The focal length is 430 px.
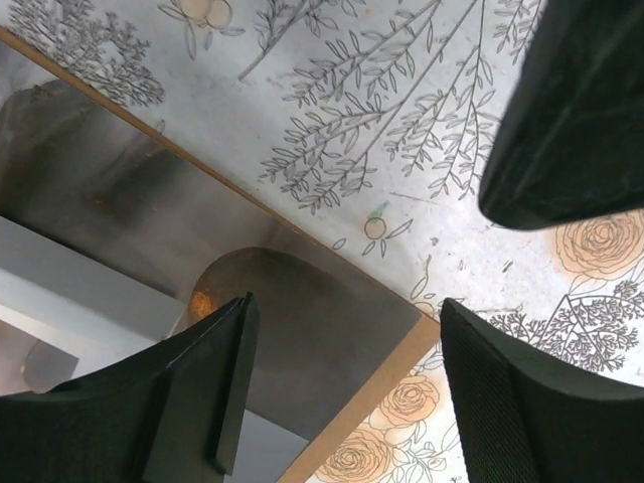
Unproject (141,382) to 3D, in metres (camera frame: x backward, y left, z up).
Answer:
(-0.074, 0.030, -0.024)

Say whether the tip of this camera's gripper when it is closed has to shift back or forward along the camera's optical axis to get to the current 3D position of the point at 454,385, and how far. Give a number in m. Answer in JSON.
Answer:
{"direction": "back", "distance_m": 0.029}

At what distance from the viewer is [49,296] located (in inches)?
5.50

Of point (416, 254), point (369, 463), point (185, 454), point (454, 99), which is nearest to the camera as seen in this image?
point (185, 454)

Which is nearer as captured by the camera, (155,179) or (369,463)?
(155,179)

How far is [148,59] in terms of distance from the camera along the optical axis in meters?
0.142

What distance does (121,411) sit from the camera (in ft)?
0.212

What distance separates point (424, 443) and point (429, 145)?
13.6cm

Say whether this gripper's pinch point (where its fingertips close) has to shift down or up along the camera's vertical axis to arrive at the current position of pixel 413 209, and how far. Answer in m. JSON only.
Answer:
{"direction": "up", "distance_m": 0.032}

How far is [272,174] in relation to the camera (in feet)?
0.506

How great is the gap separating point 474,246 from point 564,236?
3.5 cm

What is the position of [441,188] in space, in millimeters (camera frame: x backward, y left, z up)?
(-154, -43, 19)

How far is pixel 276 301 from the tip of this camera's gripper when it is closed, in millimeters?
34

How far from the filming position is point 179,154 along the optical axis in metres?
0.150

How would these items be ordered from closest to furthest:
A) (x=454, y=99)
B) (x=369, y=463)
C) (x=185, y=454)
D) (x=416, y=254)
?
(x=185, y=454), (x=454, y=99), (x=416, y=254), (x=369, y=463)

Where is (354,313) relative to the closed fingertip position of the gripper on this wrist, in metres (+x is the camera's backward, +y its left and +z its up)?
(-0.022, -0.005, -0.008)

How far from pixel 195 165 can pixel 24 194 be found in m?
0.061

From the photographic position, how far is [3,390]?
18.7 cm

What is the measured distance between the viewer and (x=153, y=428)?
0.074 meters

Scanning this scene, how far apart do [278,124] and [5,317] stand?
0.126m

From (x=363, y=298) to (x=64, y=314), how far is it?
10.1 centimetres

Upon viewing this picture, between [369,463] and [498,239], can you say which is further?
[369,463]

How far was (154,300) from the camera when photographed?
0.522ft

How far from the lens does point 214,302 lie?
171 millimetres

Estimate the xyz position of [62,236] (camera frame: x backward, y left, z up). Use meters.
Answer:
(-0.163, 0.093, 0.002)

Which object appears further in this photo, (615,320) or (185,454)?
(615,320)

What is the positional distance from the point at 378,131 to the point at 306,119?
0.082ft
